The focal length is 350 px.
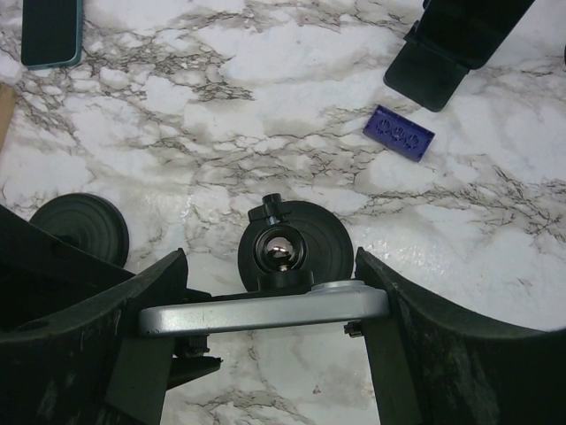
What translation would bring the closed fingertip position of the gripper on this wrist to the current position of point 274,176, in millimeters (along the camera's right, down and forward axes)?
(-5, -59, 212)

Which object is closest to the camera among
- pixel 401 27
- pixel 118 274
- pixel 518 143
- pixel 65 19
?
pixel 118 274

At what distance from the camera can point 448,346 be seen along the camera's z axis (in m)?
0.062

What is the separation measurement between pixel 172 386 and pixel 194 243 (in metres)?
0.210

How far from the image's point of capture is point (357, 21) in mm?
381

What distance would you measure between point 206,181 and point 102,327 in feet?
0.965

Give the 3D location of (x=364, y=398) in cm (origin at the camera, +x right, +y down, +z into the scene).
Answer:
(7.4, 17.2, 32.1)

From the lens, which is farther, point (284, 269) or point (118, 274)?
point (284, 269)

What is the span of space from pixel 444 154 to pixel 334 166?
0.111 metres

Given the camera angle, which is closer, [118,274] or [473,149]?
[118,274]

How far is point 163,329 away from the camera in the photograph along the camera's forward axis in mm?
96

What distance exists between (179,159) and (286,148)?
4.52 inches

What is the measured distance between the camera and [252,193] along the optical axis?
1.183 feet

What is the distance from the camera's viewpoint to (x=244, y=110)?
1.233 ft

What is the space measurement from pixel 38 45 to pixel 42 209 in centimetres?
20.0

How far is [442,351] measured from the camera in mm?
65

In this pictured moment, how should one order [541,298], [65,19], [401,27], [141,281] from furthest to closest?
1. [65,19]
2. [401,27]
3. [541,298]
4. [141,281]

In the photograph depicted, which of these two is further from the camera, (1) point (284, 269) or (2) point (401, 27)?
(2) point (401, 27)

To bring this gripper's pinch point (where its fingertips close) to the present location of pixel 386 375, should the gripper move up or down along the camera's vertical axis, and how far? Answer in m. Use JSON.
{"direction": "down", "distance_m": 0.029}

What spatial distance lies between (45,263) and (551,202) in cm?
40.5

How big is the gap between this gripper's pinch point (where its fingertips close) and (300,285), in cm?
1.9

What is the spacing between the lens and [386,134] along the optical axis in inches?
13.85

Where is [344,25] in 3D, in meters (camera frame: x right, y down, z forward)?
(0.065, -0.209, 0.381)

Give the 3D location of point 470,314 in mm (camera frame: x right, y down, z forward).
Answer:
(43, 23, 80)

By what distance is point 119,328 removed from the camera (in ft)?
0.295

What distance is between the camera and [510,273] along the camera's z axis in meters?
0.327

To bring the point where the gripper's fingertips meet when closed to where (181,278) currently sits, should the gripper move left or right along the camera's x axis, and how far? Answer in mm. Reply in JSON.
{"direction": "left", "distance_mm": 36}
